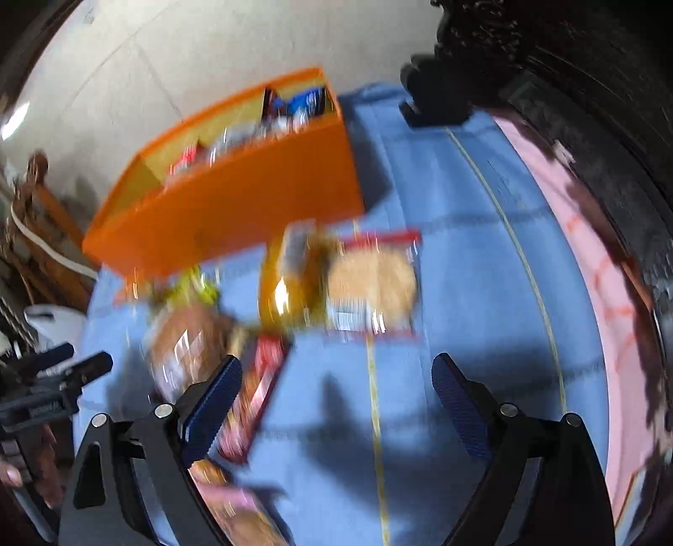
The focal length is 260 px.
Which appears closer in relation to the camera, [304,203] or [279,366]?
[279,366]

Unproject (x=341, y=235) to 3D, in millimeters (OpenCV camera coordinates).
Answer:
(4, -48, 252)

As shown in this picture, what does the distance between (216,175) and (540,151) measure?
39.7cm

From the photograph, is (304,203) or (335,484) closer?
(335,484)

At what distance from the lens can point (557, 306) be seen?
170 millimetres

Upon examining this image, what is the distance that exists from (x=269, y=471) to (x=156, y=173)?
0.475 metres

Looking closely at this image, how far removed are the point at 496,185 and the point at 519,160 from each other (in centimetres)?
7.0

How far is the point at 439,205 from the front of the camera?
0.246 meters

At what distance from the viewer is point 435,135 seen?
12.06 inches

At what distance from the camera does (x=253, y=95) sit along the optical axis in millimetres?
285

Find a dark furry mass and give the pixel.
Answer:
[567,84]

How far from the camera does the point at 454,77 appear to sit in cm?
24.3

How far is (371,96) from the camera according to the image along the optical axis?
13.53 inches

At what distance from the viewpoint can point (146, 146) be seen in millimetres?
295

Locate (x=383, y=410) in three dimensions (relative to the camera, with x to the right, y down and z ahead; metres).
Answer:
(0.034, 0.093, 0.173)

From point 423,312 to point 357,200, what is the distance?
11.7 cm

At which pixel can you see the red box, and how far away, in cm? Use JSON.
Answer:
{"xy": [256, 395], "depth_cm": 18.6}

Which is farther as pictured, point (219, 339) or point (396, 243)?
point (396, 243)

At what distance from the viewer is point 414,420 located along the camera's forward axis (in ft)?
0.540

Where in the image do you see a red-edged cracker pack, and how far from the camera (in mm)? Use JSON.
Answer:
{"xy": [374, 286], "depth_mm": 203}
